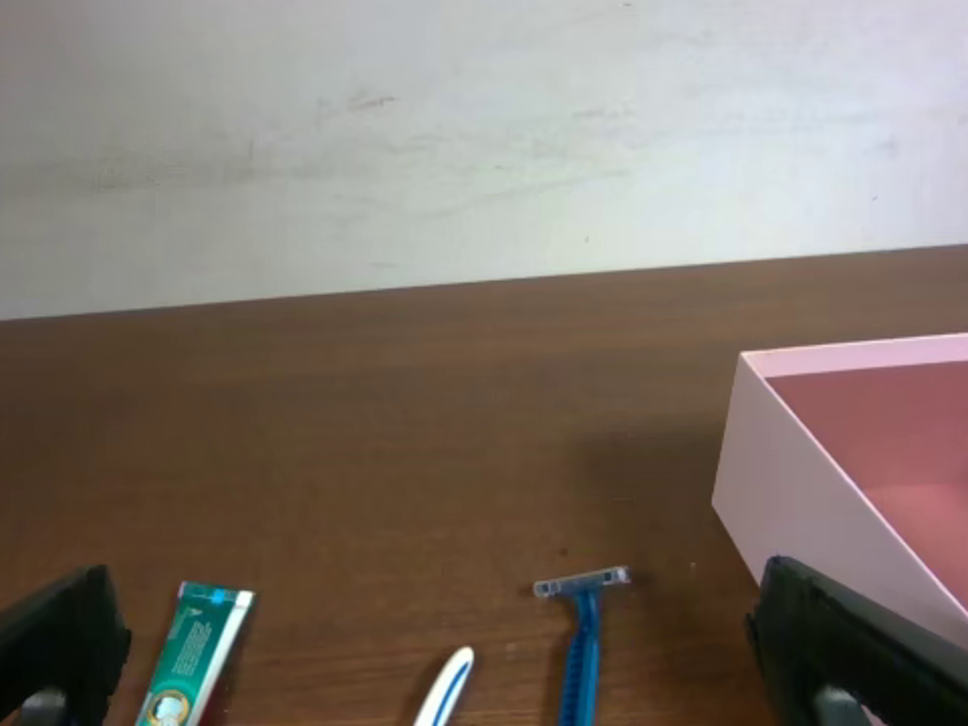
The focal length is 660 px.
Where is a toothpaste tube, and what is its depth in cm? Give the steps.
Location: (210, 606)
Opposite edges: (165, 649), (220, 667)
Size in pixels = √((220 - 165)² + (667 - 649)²) = 58 px
Physical size ≈ 2.5 cm
Distance from the camera = focal length × physical size / size in pixels = 660 × 2.5 / 58 = 28.4 cm
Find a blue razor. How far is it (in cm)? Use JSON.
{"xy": [577, 587], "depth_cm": 29.6}
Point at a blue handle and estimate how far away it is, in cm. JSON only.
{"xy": [583, 656], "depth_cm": 26.7}
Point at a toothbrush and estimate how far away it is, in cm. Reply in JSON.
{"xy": [444, 694], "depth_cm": 25.5}
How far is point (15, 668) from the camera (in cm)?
7.2
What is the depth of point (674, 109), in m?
0.549
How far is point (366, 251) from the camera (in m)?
0.599
